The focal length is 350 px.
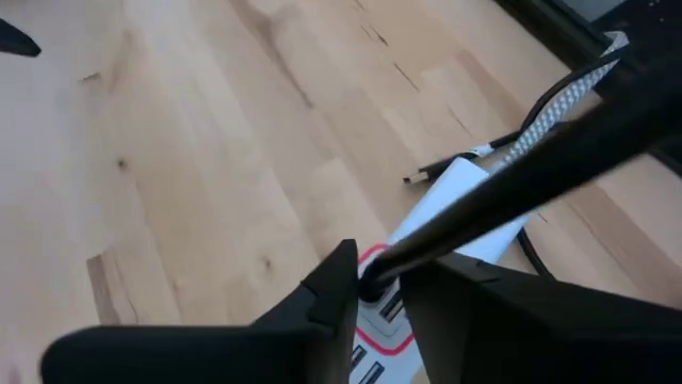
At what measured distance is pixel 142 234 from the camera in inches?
8.70

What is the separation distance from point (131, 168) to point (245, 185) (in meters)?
0.085

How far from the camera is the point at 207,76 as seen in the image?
26.9cm

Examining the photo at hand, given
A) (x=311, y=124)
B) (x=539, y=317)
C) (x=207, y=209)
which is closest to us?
(x=539, y=317)

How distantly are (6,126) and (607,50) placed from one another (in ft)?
1.448

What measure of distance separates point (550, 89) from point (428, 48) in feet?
0.307

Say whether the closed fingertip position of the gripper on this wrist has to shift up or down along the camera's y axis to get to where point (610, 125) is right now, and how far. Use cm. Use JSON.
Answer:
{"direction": "up", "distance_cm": 2.6}

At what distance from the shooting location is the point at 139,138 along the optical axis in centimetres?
25.0

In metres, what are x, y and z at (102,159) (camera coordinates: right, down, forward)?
(-0.172, -0.025, 0.245)

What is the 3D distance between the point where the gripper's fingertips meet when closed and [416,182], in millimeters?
124

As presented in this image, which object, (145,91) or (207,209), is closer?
(207,209)

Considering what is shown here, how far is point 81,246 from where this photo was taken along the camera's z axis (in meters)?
0.220

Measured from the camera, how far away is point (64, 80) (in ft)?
0.902

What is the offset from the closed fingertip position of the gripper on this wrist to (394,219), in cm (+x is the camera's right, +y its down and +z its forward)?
(2.2, -0.3, 10.7)

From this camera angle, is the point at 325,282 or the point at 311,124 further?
the point at 311,124

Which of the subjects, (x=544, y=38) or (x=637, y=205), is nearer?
(x=637, y=205)

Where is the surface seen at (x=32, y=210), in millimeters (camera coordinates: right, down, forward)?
(-211, 11, 232)

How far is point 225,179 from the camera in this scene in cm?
23.3

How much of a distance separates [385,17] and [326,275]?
26.6cm

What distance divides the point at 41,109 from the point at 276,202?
20.8 centimetres

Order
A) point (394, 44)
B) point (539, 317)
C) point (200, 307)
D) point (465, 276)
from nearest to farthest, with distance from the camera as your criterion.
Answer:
1. point (539, 317)
2. point (465, 276)
3. point (200, 307)
4. point (394, 44)

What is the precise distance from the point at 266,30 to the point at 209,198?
0.152 metres

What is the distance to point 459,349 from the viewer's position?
64mm

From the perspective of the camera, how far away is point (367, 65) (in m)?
0.265

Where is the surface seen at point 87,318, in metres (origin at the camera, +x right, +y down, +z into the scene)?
(-0.151, 0.074, 0.202)

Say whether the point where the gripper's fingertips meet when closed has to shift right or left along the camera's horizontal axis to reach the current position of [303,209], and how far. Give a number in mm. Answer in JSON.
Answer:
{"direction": "left", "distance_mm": 36}

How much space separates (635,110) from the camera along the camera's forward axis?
34 mm
